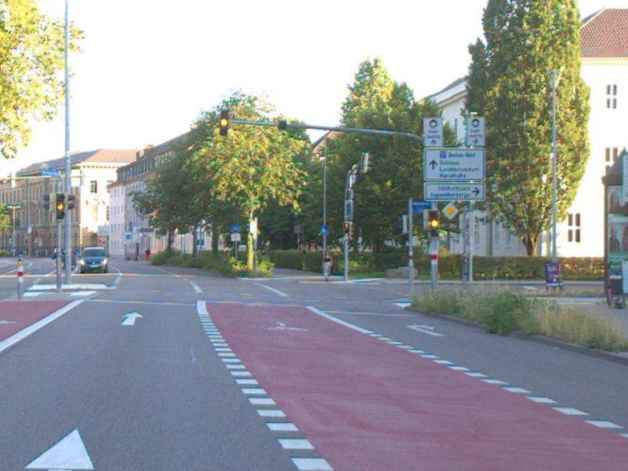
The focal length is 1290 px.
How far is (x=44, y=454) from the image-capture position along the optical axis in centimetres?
917

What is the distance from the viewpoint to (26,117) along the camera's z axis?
71.0 m

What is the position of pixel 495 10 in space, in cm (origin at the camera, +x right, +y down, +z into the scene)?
(1020, -1215, 7552)

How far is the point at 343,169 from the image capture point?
8036 centimetres

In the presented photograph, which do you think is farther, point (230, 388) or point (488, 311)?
point (488, 311)

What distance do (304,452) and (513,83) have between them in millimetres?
66362

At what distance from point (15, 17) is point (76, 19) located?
3.26 m

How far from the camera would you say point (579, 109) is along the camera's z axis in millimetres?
74080

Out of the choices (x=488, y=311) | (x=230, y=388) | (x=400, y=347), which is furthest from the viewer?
(x=488, y=311)

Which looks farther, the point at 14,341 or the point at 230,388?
the point at 14,341

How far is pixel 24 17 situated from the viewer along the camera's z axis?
68.9 m

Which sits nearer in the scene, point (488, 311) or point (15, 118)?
point (488, 311)

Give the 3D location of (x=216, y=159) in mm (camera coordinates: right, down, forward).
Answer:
(-5624, -4154, 74570)

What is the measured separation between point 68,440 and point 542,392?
21.8ft

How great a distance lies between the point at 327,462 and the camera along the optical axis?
930 centimetres

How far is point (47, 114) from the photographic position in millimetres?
74266

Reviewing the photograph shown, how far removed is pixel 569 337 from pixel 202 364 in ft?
31.6

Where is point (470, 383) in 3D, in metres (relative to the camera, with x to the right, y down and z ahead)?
(1.82, 1.66, 15.54)

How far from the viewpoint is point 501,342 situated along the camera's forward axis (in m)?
23.9

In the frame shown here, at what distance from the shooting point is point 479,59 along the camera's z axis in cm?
7622

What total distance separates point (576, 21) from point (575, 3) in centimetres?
228

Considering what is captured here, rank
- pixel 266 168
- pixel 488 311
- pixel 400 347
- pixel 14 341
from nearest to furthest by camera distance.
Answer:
pixel 14 341, pixel 400 347, pixel 488 311, pixel 266 168

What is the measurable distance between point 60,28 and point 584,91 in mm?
29360
